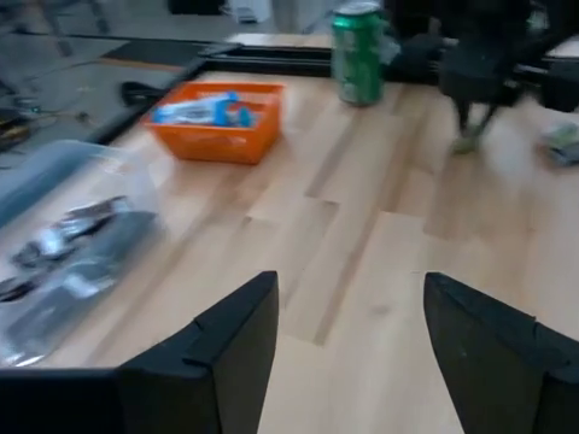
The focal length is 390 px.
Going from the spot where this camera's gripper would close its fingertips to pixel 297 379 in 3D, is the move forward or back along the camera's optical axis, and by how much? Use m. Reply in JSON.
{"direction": "forward", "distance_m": 0.166}

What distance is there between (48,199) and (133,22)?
449.7 cm

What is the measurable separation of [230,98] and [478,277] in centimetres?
35.8

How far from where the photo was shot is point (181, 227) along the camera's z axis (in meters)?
0.417

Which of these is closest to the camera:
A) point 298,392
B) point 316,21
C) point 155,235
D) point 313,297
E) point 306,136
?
point 298,392

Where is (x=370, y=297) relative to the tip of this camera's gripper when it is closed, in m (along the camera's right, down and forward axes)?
(0.048, 0.045, 0.205)

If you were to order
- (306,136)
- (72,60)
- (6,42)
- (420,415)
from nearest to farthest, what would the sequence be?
(420,415) → (306,136) → (72,60) → (6,42)

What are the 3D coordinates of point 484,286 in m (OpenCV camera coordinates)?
(0.156, 0.056, 0.301)

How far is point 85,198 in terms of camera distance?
48.3 centimetres

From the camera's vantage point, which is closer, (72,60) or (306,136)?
(306,136)

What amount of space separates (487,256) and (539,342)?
0.288 metres

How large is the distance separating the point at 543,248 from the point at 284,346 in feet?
0.762

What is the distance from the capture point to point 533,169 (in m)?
0.390

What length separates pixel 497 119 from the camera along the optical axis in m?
0.465

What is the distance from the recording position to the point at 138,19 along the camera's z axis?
4314 mm

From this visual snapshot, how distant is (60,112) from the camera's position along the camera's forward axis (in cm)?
293.6

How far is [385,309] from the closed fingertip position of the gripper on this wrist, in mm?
209

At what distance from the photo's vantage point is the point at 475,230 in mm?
344

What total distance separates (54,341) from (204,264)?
134 mm

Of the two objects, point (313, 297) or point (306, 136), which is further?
point (306, 136)

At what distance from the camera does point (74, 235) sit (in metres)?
0.373

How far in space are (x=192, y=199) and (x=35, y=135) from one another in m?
2.844

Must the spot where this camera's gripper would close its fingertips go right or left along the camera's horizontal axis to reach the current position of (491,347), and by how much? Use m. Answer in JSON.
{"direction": "right", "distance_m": 0.020}

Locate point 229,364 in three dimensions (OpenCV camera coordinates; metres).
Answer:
(-0.010, 0.024, 0.065)

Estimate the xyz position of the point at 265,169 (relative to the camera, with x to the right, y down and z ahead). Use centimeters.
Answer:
(-2.7, -5.6, 46.8)

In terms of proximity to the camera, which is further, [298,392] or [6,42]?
[6,42]

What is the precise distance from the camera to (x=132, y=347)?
0.318 m
